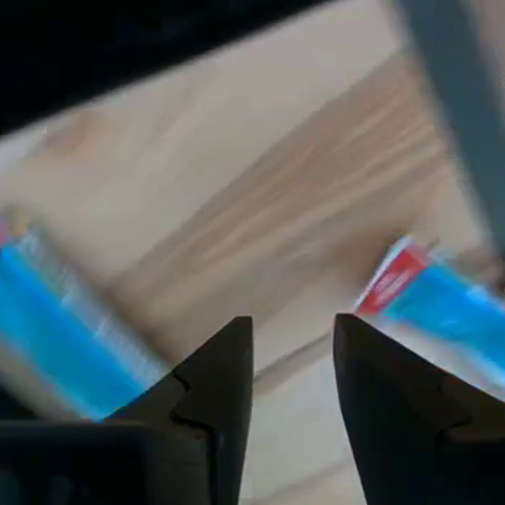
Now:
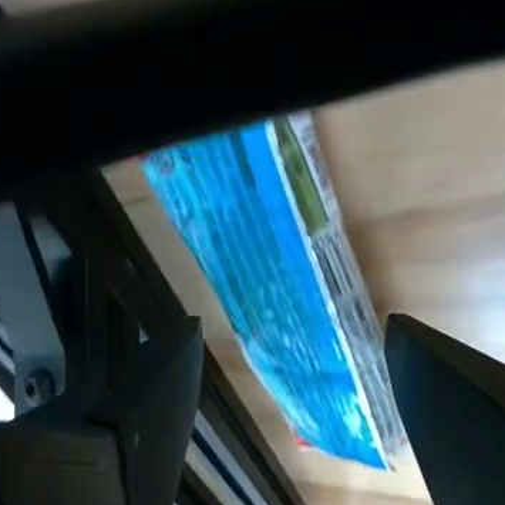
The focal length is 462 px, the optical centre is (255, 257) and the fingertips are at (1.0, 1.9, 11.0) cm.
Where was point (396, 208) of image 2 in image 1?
[114, 271]
